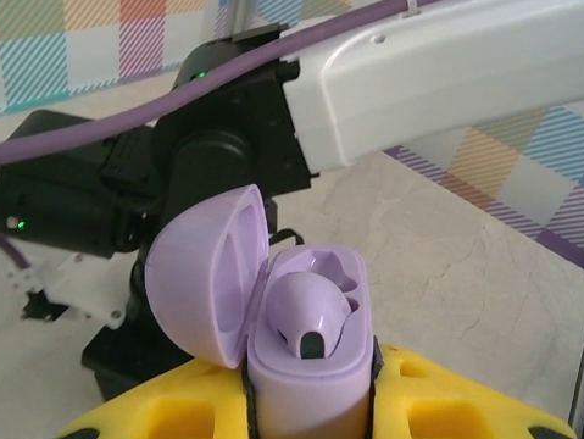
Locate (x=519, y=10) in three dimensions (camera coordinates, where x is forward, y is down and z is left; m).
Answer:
(0.179, -0.082, -0.089)

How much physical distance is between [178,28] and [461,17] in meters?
0.709

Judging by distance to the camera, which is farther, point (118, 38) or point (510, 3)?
point (118, 38)

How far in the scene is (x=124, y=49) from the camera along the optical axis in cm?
73.0

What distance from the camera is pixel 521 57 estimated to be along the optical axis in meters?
0.188

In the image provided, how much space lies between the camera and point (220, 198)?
88 mm

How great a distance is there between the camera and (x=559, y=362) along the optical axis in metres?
0.511

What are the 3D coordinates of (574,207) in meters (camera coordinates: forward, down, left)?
(0.695, -0.017, -0.422)

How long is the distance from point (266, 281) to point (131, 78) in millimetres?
767

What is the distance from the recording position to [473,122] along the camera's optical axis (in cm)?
20.8

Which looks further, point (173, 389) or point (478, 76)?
point (478, 76)

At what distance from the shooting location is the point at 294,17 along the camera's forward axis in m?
0.838

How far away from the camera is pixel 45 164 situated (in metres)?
0.228

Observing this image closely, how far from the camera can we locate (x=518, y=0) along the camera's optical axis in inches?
7.16

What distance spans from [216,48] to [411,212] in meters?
0.475

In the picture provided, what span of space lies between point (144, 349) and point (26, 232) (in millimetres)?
101

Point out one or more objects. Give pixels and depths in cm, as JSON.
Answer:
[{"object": "charging case", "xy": [306, 395], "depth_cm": 6.9}]

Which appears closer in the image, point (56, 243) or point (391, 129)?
point (391, 129)
